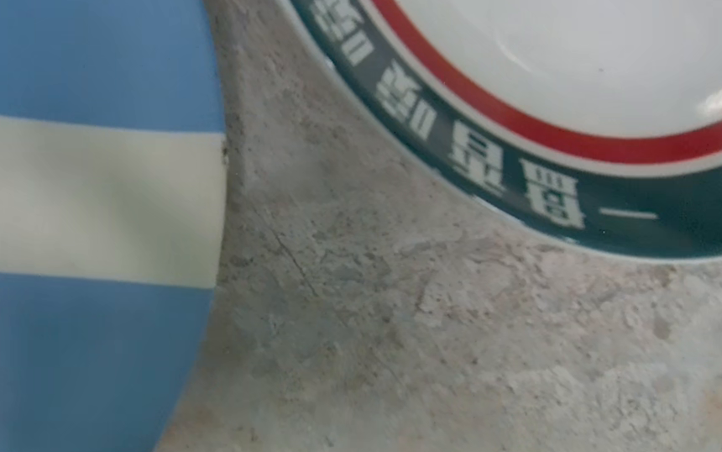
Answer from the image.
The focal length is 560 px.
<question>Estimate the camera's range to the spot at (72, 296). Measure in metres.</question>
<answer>About 0.106 metres.</answer>
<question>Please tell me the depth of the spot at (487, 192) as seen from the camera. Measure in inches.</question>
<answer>About 4.5 inches.</answer>
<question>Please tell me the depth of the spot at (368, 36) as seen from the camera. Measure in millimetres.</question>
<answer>About 113 millimetres.</answer>
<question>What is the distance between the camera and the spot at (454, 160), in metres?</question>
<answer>About 0.112 metres.</answer>
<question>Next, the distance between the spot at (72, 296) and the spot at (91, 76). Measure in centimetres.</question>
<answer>About 4.1 centimetres.</answer>
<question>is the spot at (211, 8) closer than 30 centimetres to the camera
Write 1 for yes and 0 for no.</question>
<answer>1</answer>
